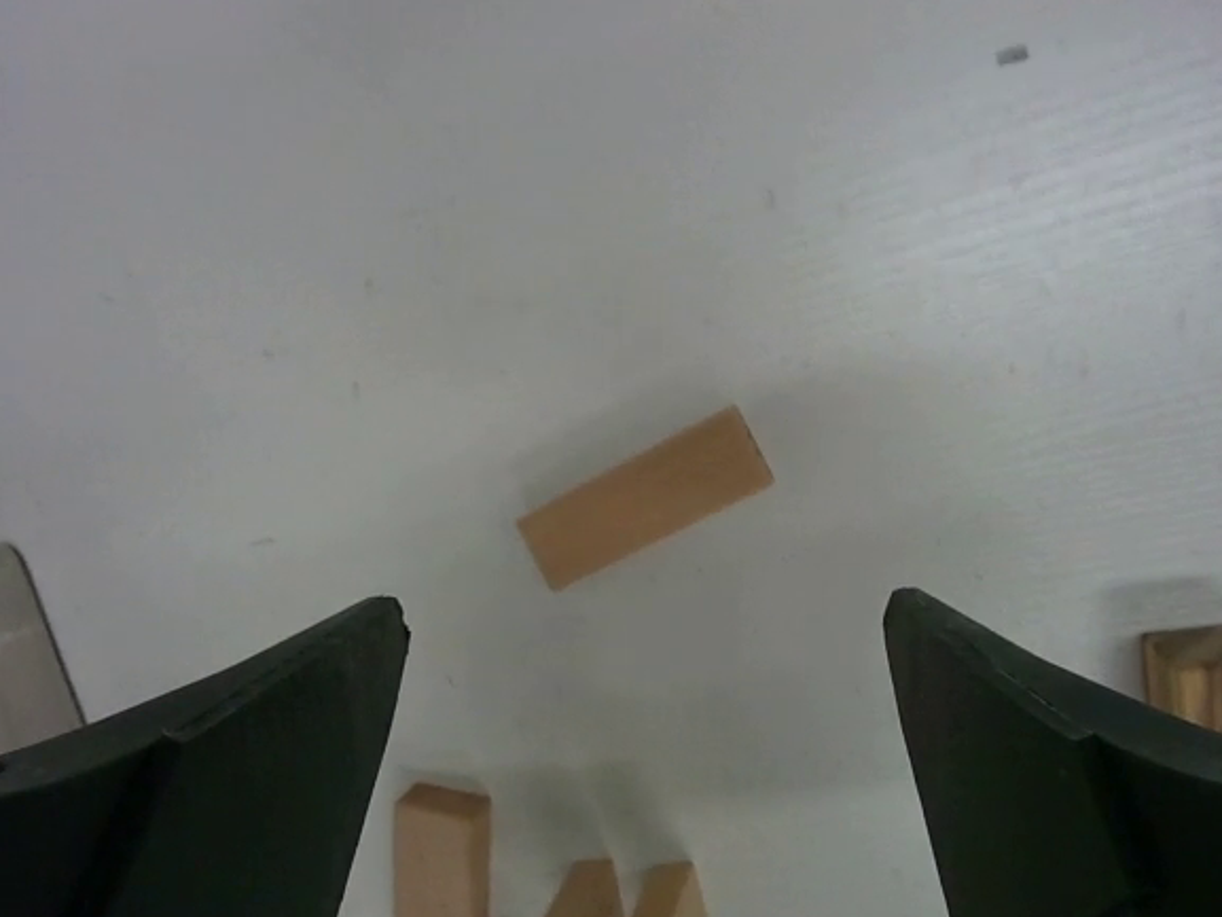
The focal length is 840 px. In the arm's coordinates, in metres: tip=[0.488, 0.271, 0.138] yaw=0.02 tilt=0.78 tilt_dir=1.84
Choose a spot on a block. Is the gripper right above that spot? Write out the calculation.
Block: at (704, 469)
Going straight down, the gripper lands at: (740, 521)
Offset right in the image: about -0.008 m
Offset up in the image: about 0.017 m
Image right, in the arm's axes = (cos(yaw), sin(yaw)) = (cos(0.02), sin(0.02)) = (1.000, 0.020)
Image up, in the arm's axes = (-sin(yaw), cos(yaw)) = (-0.020, 1.000)
Move = offset right * image right + offset up * image up = -0.008 * (1.000, 0.020) + 0.017 * (-0.020, 1.000) = (-0.008, 0.017) m
Goal = tip + move = (0.488, 0.271) + (-0.008, 0.017) = (0.480, 0.288) m
Distance to move = sqrt((-0.008)^2 + 0.017^2) = 0.019 m
Lined up (within 0.02 m)? 0.019 < 0.02, so yes
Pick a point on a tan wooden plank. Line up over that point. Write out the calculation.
Tan wooden plank: at (441, 835)
Going straight down, the gripper lands at: (740, 521)
Offset right in the image: about -0.099 m
Offset up in the image: about -0.108 m
Image right, in the arm's axes = (cos(yaw), sin(yaw)) = (cos(0.02), sin(0.02)) = (1.000, 0.020)
Image up, in the arm's axes = (-sin(yaw), cos(yaw)) = (-0.020, 1.000)
Move = offset right * image right + offset up * image up = -0.099 * (1.000, 0.020) + (-0.108) * (-0.020, 1.000) = (-0.097, -0.110) m
Goal = tip + move = (0.488, 0.271) + (-0.097, -0.110) = (0.391, 0.161) m
Distance to move = sqrt((-0.097)^2 + (-0.110)^2) = 0.147 m
Lined up before moving (within 0.02 m)? 0.147 >= 0.02, so no
